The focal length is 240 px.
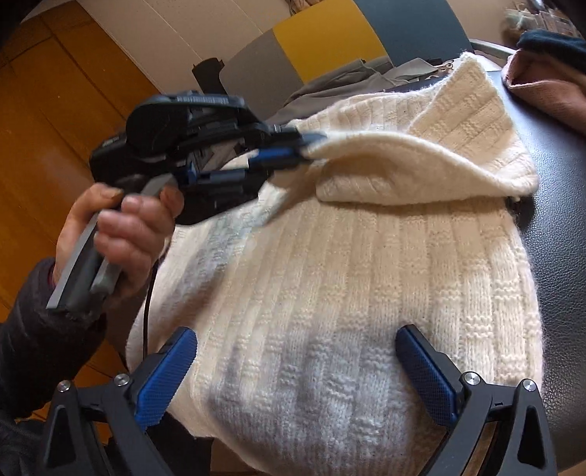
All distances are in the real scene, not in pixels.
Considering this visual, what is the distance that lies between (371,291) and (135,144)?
19.4 centimetres

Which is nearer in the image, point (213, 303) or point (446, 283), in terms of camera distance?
point (446, 283)

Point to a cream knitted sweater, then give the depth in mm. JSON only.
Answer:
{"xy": [354, 280], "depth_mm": 148}

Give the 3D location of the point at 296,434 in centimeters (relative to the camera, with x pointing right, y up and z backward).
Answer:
(0.2, -10.7, -9.8)

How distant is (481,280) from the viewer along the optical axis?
94 millimetres

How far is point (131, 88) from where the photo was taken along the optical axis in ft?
3.544

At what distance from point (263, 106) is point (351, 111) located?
87.6 cm

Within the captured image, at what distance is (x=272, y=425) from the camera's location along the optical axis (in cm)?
11.0

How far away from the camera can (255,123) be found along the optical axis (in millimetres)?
175

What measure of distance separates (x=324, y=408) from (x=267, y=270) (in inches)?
5.06

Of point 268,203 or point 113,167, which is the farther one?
point 268,203

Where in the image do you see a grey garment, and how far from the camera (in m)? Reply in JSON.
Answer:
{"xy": [346, 81], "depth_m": 0.726}

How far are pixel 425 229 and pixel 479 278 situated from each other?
0.171 feet

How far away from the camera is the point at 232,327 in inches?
7.23

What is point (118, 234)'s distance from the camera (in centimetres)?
12.6

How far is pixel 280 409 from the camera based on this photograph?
0.372 feet

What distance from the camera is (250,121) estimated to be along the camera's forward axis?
0.174 m

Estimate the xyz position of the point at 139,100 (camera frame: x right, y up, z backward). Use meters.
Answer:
(-0.997, 0.924, -1.141)

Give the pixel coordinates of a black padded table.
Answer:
(568, 202)

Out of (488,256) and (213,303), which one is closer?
(488,256)
